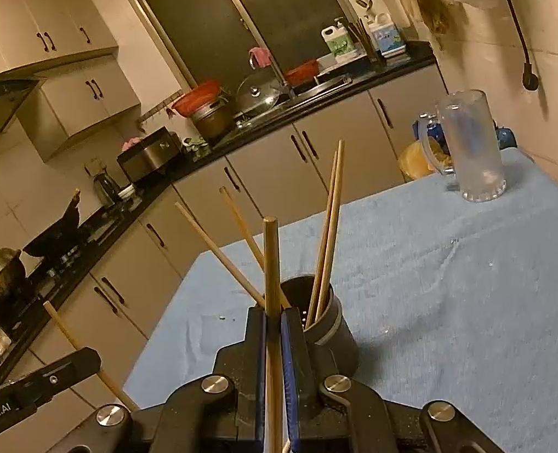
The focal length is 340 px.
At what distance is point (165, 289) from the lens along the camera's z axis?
1415 millimetres

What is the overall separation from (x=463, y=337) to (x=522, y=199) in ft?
0.795

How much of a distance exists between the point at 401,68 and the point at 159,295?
1410mm

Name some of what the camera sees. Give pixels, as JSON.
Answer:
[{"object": "clear glass mug", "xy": [471, 153]}]

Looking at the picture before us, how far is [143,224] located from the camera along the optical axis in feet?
4.639

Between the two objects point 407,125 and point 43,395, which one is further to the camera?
point 407,125

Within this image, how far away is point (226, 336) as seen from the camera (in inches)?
18.27

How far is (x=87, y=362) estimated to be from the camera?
0.177m

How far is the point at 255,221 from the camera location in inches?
67.89

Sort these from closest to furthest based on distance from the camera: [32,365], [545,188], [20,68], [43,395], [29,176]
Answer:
[43,395], [545,188], [32,365], [20,68], [29,176]

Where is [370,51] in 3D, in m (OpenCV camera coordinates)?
(0.496, -0.935, 1.578)

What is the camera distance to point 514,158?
0.466m

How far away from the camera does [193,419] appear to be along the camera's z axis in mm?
63

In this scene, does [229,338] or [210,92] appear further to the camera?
[210,92]

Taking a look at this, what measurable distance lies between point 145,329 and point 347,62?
1.696m

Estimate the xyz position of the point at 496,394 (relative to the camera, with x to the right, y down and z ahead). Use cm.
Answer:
(18.4, 13.9, 21.3)

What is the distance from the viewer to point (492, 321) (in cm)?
27.5

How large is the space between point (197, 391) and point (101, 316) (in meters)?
1.197
